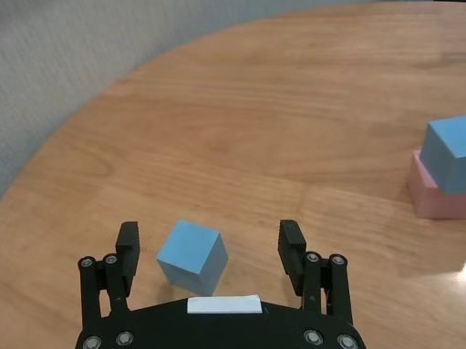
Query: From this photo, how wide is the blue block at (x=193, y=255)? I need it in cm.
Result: About 4.1 centimeters
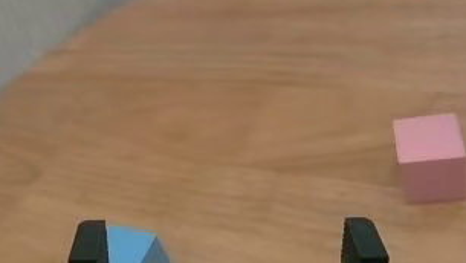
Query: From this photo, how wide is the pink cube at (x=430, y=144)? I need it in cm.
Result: About 2.9 centimeters
